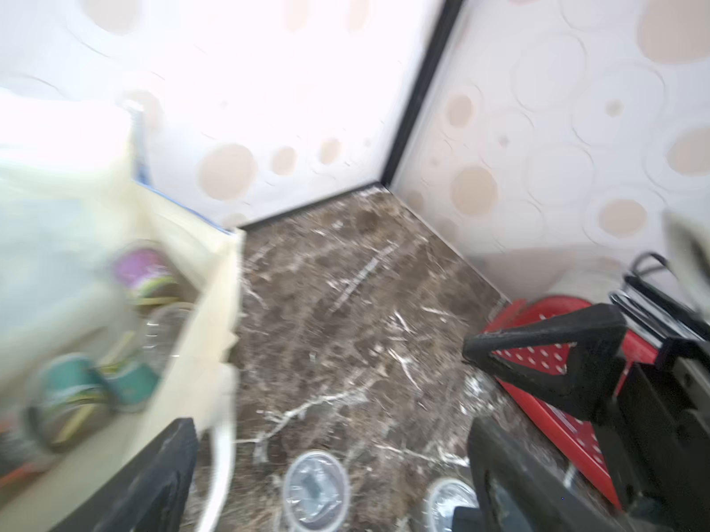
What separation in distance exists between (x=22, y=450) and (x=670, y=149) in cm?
85.5

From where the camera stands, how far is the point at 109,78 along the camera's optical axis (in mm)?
321

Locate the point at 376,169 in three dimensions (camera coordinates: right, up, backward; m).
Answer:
(0.052, 0.237, -0.789)

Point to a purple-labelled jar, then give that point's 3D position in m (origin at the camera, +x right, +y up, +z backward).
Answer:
(140,271), at (-0.251, -0.006, -0.327)

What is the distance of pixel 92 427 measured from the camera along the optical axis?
0.300 metres

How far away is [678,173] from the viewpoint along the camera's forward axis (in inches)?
17.83

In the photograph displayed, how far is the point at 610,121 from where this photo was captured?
1.586ft

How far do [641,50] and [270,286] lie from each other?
0.617 meters

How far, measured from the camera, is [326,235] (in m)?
0.610

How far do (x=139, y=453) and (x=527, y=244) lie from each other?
0.694 m

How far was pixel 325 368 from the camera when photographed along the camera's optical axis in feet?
1.447

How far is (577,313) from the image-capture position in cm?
17.9

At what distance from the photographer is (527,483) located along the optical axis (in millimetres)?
72

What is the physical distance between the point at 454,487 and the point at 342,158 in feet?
1.912

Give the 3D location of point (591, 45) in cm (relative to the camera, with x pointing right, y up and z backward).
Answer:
(34.5, 30.4, -46.7)

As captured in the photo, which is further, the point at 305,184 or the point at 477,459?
the point at 305,184

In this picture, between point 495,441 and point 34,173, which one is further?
point 34,173

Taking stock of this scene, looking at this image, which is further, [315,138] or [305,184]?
[305,184]
